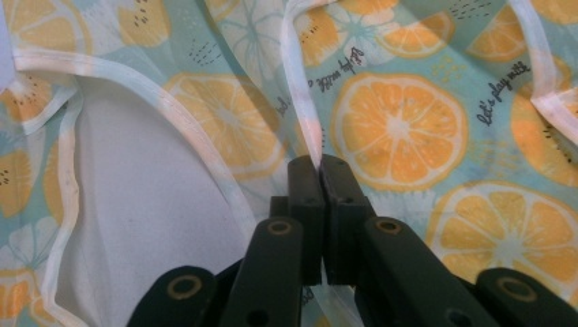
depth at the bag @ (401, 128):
11.7 centimeters.
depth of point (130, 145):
11.7 centimeters.
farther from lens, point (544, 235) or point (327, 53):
Point (327, 53).
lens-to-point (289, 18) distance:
11.9 centimeters.
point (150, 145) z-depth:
11.5 centimeters.
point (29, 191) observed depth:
11.0 centimeters.
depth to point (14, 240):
12.2 centimeters.
